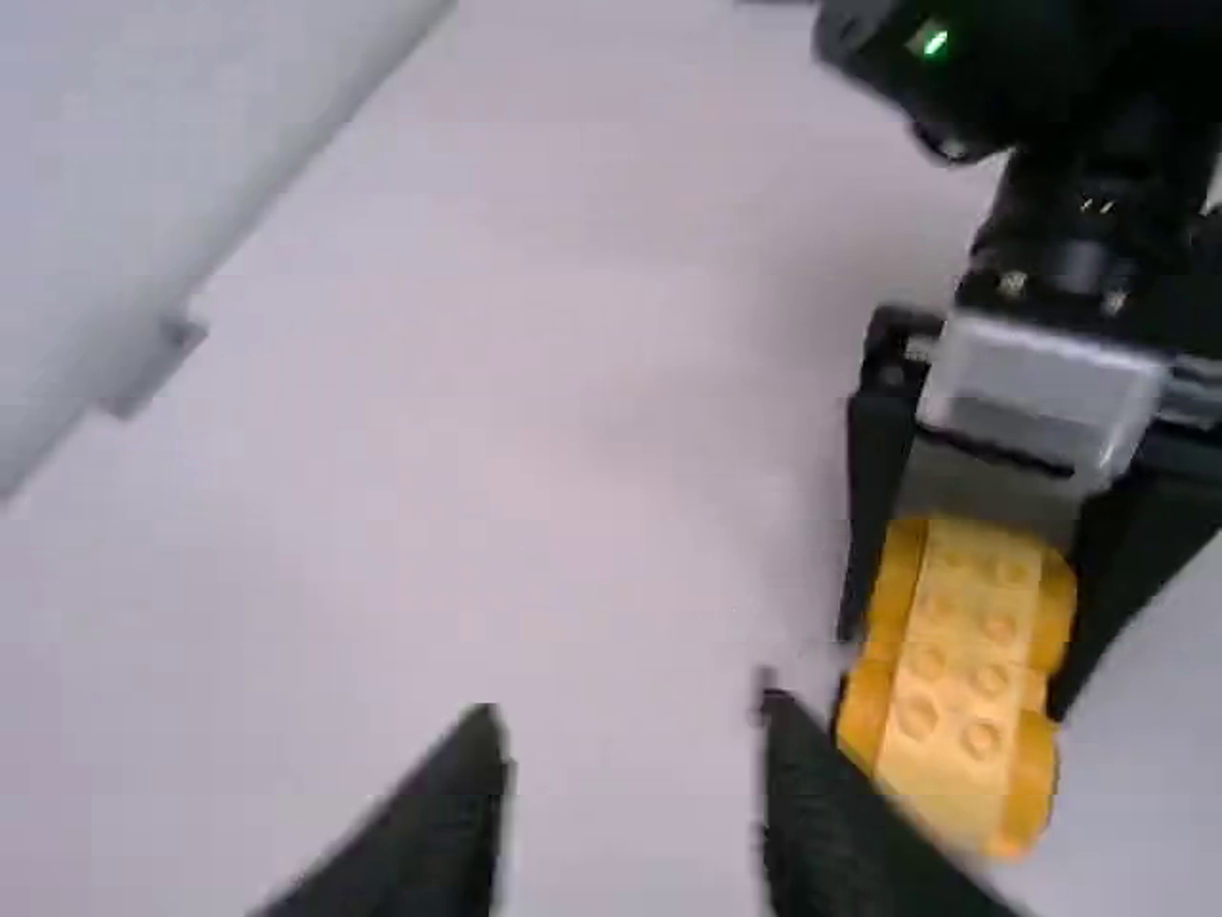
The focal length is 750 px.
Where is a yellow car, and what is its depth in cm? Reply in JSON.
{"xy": [961, 671], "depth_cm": 20.3}
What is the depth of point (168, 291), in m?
0.426
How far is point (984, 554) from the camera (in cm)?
21.8
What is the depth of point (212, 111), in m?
0.420
